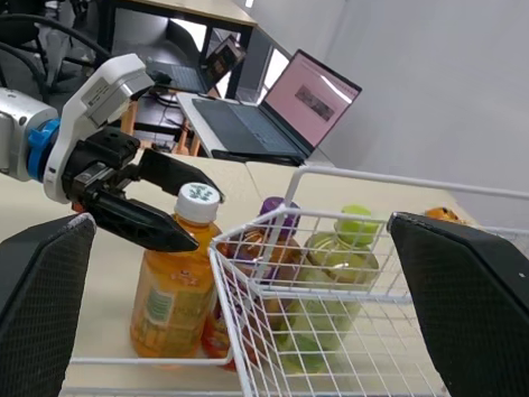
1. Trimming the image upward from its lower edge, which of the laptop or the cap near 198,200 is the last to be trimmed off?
The laptop.
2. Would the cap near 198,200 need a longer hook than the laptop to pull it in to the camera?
No.
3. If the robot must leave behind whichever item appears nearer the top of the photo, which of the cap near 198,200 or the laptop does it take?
The cap.
